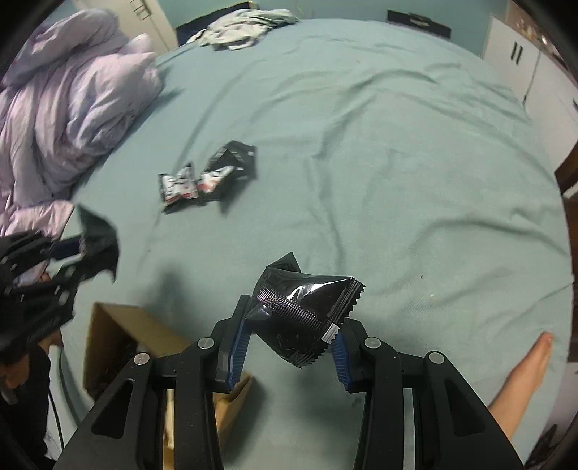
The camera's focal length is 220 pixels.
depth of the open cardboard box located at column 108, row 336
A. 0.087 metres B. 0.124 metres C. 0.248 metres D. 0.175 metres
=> D
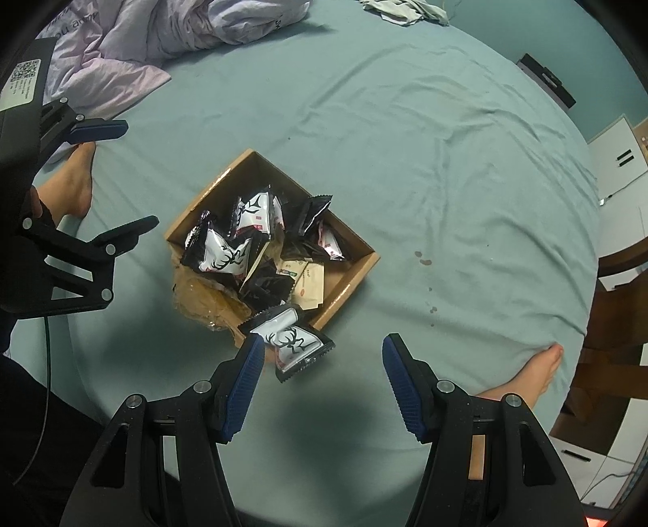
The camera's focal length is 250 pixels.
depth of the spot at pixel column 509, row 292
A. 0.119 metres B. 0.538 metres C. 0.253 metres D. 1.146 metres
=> C
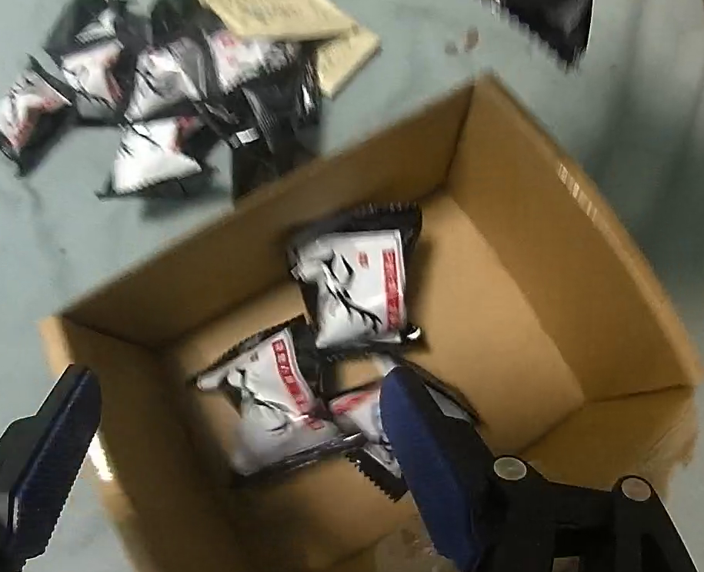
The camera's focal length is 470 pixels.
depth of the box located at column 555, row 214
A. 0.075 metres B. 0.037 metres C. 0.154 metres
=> C
